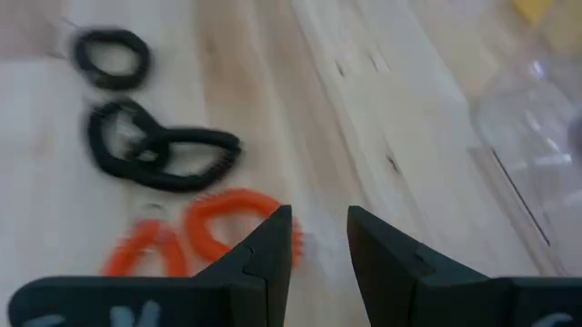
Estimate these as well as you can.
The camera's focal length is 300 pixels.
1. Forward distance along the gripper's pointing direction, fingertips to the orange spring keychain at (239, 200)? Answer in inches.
1.6 inches
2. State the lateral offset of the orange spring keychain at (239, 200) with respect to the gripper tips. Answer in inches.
left: 1.5 inches
